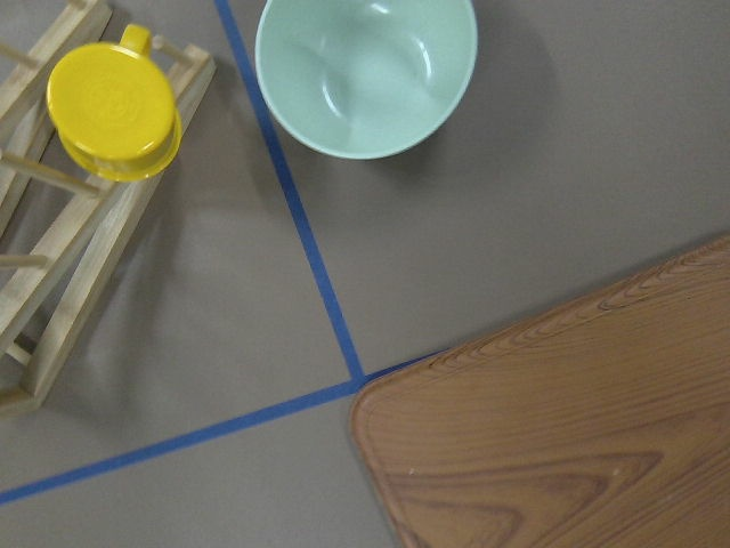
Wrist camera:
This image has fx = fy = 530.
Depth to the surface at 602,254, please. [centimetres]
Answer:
34.6 centimetres
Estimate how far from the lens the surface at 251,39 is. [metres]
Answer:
0.393 metres
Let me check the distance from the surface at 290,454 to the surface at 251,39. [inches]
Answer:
12.1 inches
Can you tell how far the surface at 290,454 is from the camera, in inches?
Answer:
15.3 inches
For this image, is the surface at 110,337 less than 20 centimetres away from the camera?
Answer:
No
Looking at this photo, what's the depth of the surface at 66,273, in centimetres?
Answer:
42.0 centimetres
